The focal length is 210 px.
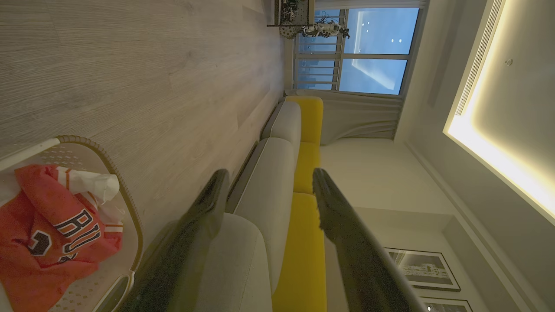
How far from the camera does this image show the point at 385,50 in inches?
140.00

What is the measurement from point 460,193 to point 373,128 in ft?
5.399

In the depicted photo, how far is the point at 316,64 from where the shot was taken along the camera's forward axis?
3790 millimetres

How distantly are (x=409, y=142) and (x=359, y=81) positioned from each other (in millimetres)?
1469

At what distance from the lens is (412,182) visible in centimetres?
286.1

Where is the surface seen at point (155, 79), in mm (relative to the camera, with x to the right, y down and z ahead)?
(-367, -213, 645)

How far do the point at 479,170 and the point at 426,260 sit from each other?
4.157ft

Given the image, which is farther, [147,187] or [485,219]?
[485,219]

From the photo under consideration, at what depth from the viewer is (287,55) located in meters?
3.491

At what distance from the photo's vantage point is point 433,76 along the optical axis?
3.375 m

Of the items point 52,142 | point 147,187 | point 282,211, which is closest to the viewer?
point 52,142

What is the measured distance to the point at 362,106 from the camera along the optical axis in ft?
12.062

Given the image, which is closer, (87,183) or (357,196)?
(87,183)

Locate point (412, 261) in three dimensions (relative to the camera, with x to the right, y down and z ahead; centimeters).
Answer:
(142.0, 116.7, 212.5)

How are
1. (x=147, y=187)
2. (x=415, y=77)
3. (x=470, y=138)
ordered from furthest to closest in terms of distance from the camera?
(x=415, y=77), (x=470, y=138), (x=147, y=187)

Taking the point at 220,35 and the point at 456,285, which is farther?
the point at 456,285

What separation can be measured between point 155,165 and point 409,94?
13.337ft

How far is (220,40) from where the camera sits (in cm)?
108.3

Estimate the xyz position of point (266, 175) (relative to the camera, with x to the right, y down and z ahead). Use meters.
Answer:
(-0.058, 0.173, 1.398)

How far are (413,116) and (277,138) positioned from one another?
10.068 feet

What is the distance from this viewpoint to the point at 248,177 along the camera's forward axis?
138.0 cm

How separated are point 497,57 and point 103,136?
3771mm

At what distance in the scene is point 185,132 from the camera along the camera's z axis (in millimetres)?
827
